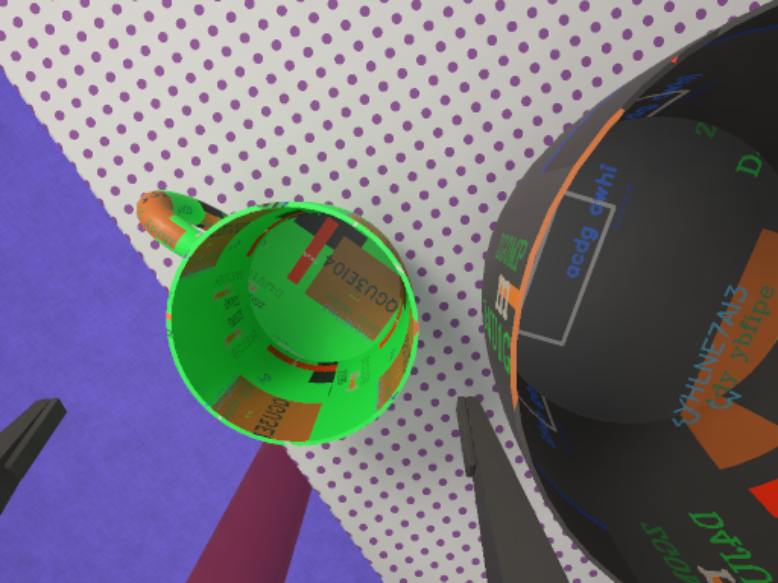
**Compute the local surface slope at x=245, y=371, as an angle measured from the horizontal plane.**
~88 deg

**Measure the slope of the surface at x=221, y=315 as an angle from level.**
~87 deg

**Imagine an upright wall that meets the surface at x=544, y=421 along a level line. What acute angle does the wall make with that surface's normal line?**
~79 deg

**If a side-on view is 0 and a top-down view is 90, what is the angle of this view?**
~79 deg

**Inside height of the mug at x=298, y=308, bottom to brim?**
~6.4 cm

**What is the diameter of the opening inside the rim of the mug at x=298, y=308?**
~7.2 cm

